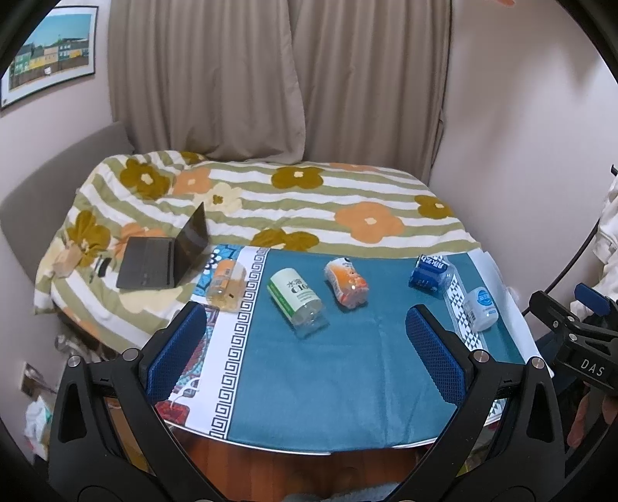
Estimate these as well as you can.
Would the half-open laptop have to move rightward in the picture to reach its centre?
yes

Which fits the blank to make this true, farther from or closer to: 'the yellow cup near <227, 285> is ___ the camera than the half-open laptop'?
closer to

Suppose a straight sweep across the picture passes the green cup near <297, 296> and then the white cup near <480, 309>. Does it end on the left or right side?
right

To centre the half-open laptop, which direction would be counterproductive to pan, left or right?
right

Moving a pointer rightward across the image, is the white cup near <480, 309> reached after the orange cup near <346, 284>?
yes

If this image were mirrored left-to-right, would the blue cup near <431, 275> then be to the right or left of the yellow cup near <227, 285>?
left

